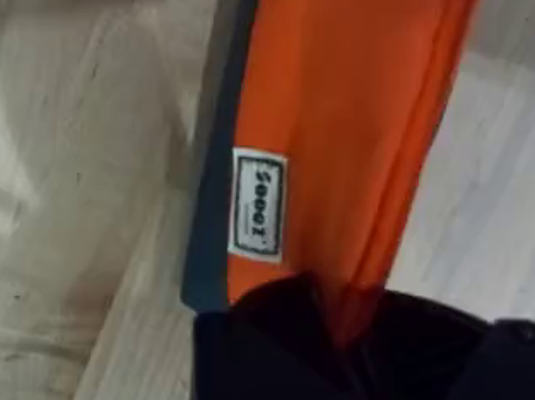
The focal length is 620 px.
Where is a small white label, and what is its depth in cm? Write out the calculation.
Pixel: (257, 233)
Edge pixels: (255, 258), (260, 150)
Size in pixels = √((260 - 255)² + (258 - 150)²) = 108 px
Actual size ≈ 3.4 cm
Depth = focal length · actual size / size in pixels = 620 · 3.4 / 108 = 19.5 cm
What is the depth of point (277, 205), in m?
0.19
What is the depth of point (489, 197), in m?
0.29
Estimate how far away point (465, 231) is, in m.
0.30
